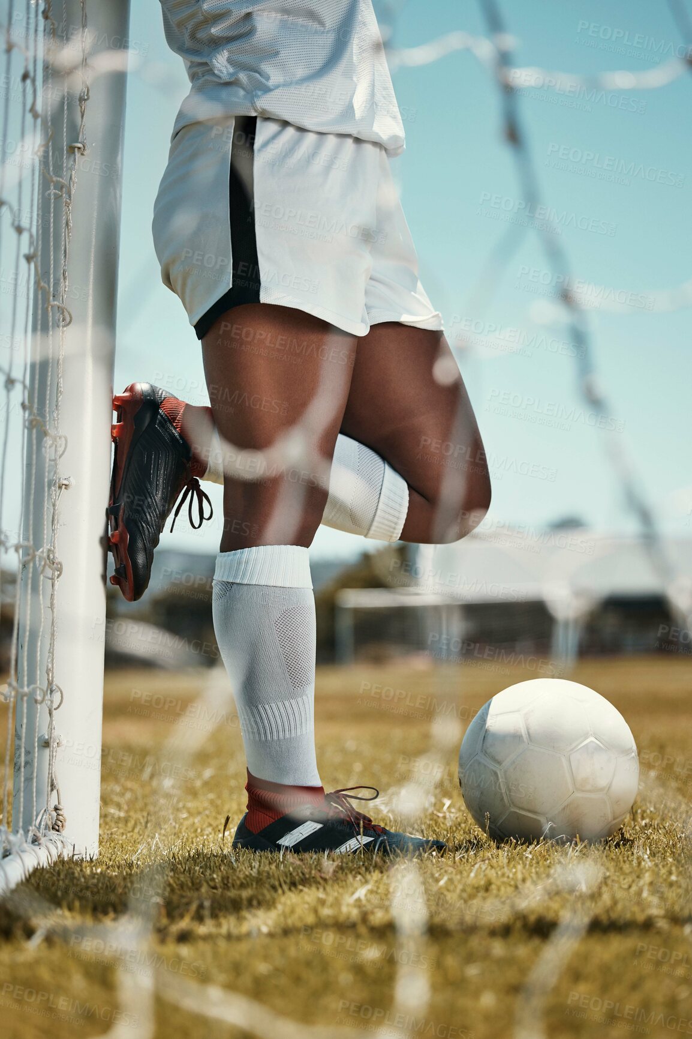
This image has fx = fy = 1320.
Is the camera more than 0.7 metres away from the white knee-high sock at pixel (271, 656)? Yes or no? Yes.
Is the camera more than 0.8 metres away from the soccer cleat at pixel (146, 484)? Yes or no? Yes.
Is the camera more than 2.7 metres away from point (109, 536)? Yes or no? No.
